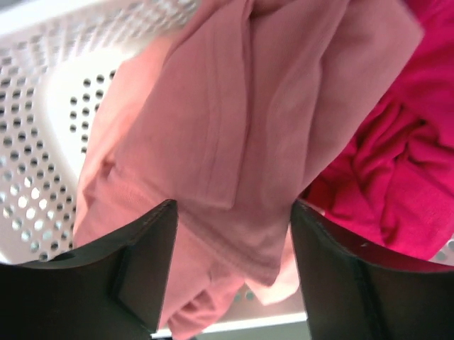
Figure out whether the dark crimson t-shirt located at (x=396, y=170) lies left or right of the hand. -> right
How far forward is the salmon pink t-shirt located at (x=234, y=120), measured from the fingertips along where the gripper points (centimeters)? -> 2.0 cm
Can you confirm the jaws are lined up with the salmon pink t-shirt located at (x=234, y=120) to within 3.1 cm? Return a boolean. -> false
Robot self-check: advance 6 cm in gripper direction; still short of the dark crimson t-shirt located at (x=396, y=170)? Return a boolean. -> false
